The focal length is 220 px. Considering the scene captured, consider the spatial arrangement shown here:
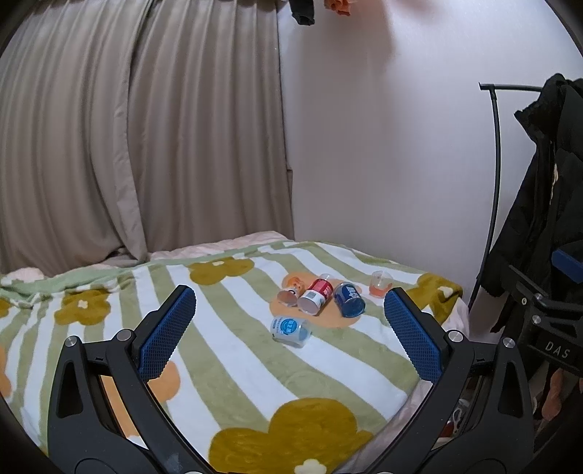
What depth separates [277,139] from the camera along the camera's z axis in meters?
1.355

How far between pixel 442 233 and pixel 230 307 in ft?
2.625

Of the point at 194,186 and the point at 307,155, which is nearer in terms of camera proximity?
the point at 194,186

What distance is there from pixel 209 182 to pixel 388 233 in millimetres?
969

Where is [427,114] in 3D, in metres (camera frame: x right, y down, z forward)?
(0.536, -0.431, 0.685)

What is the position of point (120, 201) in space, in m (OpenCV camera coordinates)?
(-0.709, -0.093, 0.733)

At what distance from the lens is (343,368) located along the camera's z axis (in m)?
0.355

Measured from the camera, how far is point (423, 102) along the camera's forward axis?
68.4 centimetres

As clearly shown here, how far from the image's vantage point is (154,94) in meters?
0.882

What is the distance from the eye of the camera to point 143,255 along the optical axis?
784 mm

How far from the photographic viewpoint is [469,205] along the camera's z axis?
2.068ft

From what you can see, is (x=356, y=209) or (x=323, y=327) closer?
(x=323, y=327)

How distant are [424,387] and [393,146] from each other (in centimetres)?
86.6

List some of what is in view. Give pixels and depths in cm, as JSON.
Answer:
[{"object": "dark blue cup", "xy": [349, 300], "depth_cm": 51.3}, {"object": "red cup", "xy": [316, 296], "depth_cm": 55.3}, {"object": "white wall", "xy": [382, 145], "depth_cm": 88.0}, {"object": "orange cup", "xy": [291, 288], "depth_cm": 60.9}, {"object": "light blue cup", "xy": [290, 330], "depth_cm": 43.3}, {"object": "striped flower blanket", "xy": [233, 371], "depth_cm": 35.5}]

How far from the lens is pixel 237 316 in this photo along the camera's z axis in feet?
1.800

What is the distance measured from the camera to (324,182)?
3.904ft

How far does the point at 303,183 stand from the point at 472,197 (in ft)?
3.038
